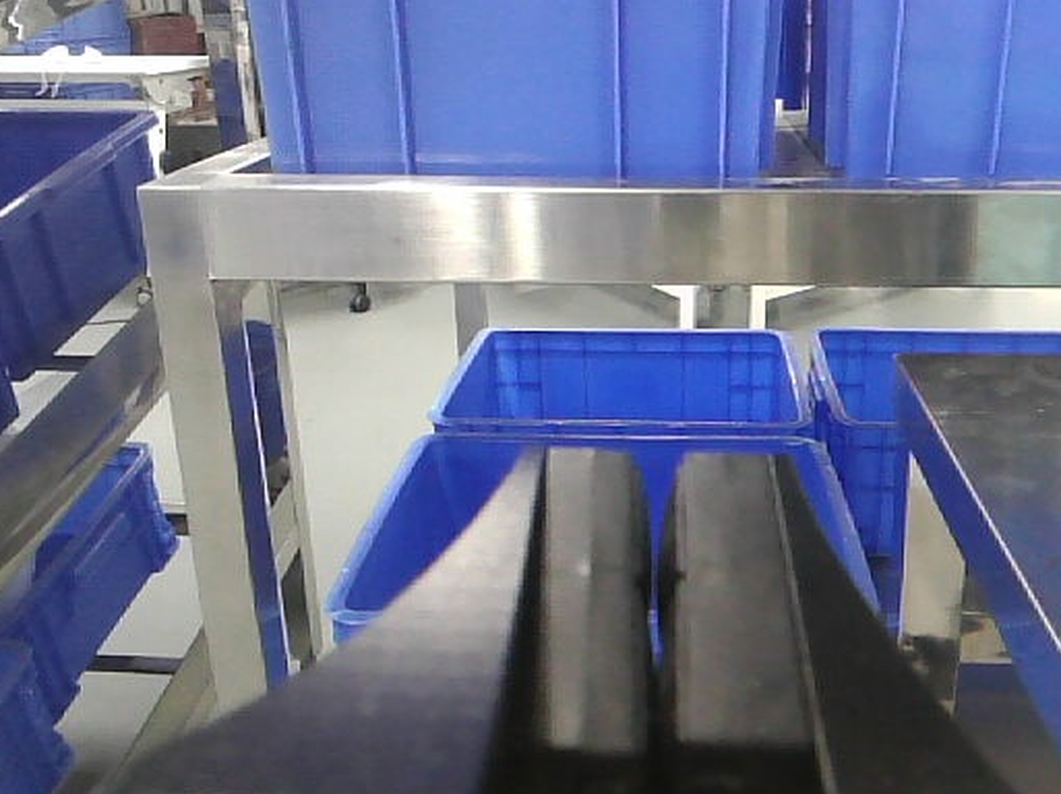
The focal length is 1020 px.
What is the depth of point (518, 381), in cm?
137.8
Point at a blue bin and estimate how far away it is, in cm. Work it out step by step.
Location: (530, 48)
Opposite edges: (259, 50), (776, 50)
Size in pixels = 776 − 259 = 517 px
Actual size ≈ 31.9 cm
Depth = focal length × actual size / size in pixels = 1020 × 31.9 / 517 = 62.9 cm
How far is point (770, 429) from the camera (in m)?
1.075
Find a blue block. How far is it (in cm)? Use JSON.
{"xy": [526, 381], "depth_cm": 137.8}
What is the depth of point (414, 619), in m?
0.083
